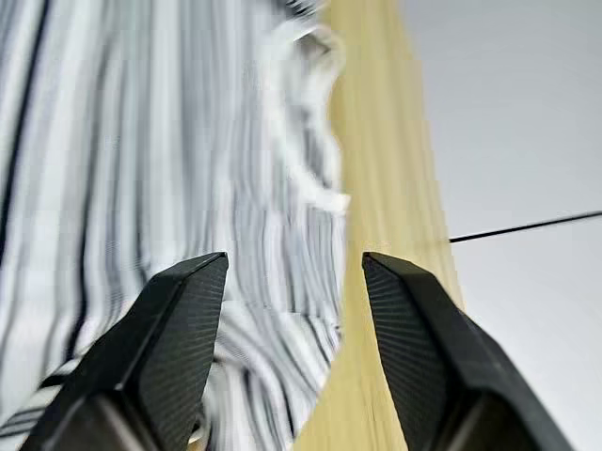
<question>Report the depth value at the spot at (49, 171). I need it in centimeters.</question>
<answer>It's roughly 11.0 centimeters from the lens.</answer>
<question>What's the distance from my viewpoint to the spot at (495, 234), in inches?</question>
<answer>Roughly 35.4 inches from the viewpoint.</answer>
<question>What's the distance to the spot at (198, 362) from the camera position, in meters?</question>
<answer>It's roughly 0.076 meters from the lens.</answer>
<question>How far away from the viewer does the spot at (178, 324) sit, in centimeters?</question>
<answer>Roughly 6.5 centimeters.</answer>
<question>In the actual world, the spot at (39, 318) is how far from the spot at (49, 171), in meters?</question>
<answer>Best guess: 0.056 meters.</answer>
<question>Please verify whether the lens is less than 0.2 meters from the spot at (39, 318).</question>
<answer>yes</answer>
